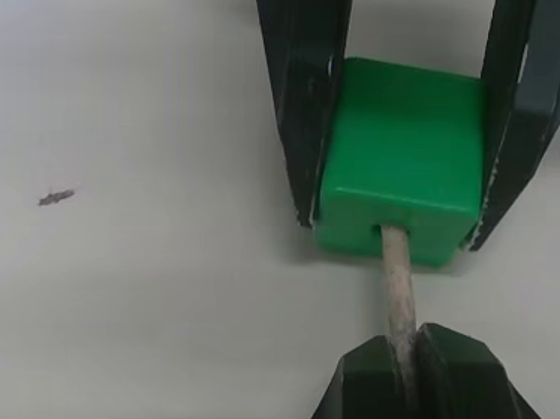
Q1. Before I do anything, I need to know how wide the dark green cube is. Tell me briefly.
A1. For the dark green cube, the width is 0.028 m.

Q2. Range to the dark green cube? Tell me briefly.
A2. The distance between the lens and the dark green cube is 0.105 m.

